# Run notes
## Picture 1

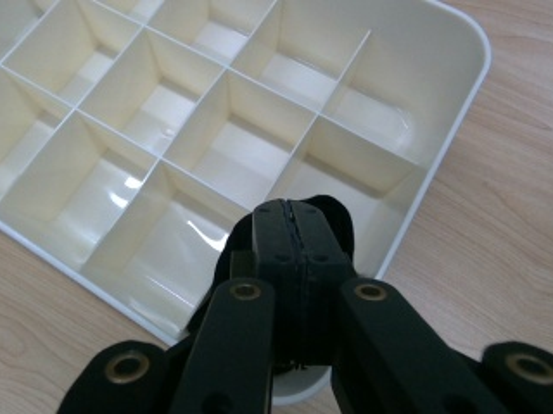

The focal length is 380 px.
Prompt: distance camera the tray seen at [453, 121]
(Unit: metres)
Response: Maybe 0.170 m.

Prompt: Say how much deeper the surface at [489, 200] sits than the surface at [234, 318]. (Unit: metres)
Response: Around 0.176 m deeper.

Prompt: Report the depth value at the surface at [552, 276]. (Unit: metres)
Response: Its depth is about 0.227 m.

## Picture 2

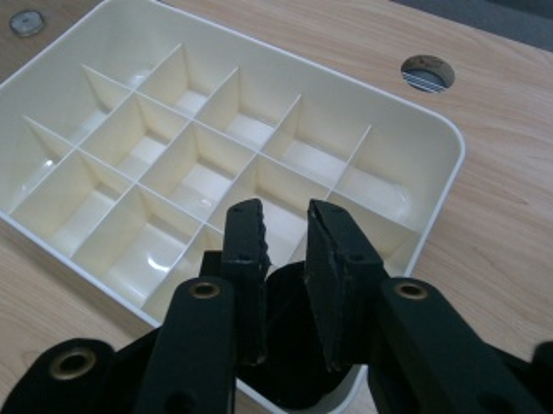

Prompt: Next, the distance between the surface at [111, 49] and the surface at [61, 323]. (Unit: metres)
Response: Straight line: 0.227 m.

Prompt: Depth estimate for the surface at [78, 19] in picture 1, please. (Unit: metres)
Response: Depth: 0.234 m.

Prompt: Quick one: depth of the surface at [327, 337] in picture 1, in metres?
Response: Roughly 0.080 m.

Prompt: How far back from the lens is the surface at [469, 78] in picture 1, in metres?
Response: Approximately 0.186 m.

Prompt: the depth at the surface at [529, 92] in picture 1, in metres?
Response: The camera is 0.262 m from the surface at [529, 92] in picture 1.

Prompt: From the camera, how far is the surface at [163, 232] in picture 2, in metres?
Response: 0.280 m or so.

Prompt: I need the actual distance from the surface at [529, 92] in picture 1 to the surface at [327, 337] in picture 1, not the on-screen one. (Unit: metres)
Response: Approximately 0.264 m.

